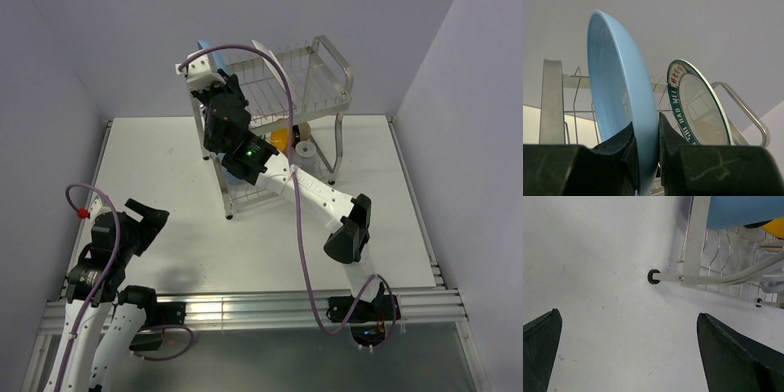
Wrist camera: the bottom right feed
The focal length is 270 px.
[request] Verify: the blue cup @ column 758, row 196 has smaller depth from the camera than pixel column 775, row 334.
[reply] Yes.
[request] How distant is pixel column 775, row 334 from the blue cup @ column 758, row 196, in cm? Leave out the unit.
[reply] 54.6
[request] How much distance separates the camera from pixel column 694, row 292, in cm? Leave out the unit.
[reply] 49.3
